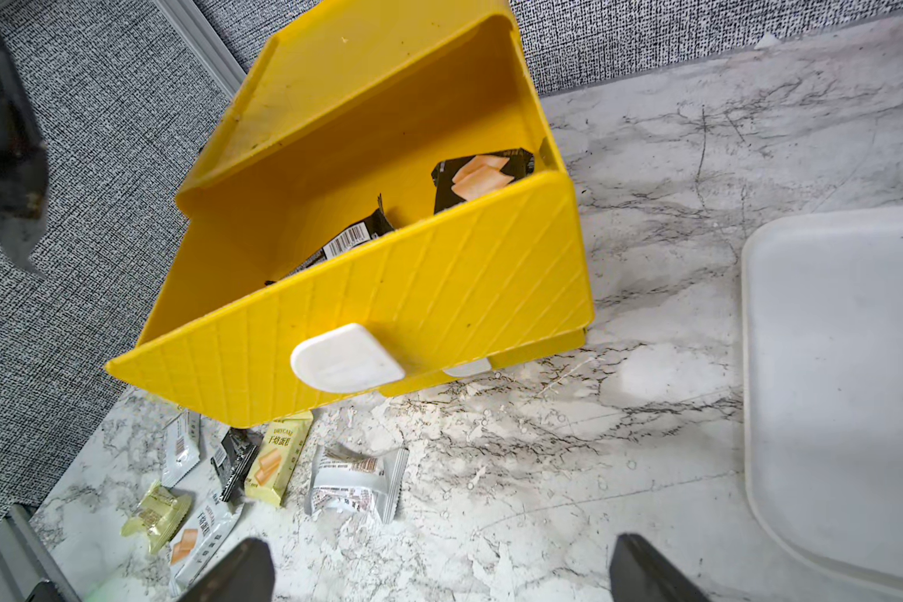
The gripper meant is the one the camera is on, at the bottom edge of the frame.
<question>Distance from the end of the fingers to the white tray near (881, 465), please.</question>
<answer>Around 258 millimeters.</answer>
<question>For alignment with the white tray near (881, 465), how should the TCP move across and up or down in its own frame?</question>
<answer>Right: 232 millimeters, down: 60 millimeters.</answer>
